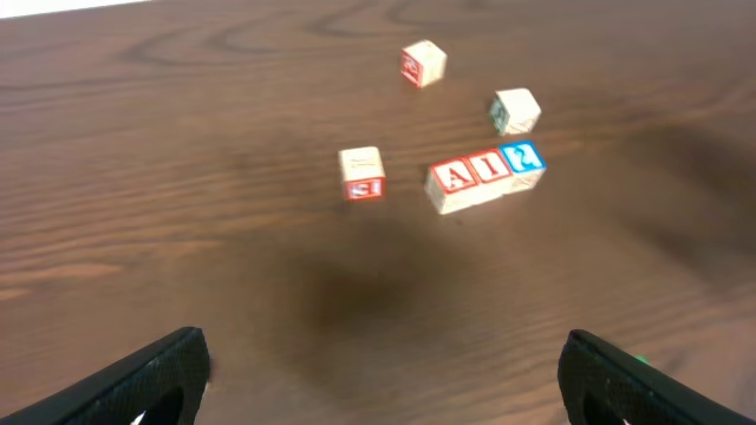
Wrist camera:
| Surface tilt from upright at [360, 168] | 89° |
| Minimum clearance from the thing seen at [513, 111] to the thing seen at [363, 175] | 125 mm |
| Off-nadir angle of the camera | 31° |
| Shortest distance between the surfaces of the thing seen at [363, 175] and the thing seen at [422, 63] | 114 mm |
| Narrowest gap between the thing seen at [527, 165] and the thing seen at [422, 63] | 113 mm |
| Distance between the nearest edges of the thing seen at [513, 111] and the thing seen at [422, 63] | 65 mm |
